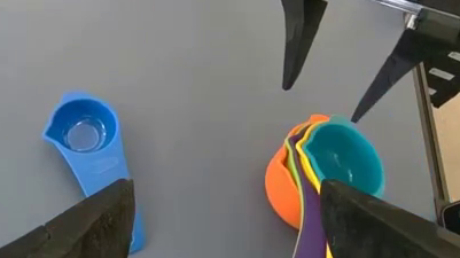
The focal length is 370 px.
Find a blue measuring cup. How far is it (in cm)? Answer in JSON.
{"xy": [83, 126], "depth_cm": 31.0}
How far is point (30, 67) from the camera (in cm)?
33.7
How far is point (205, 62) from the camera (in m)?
0.397
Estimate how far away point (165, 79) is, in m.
0.371
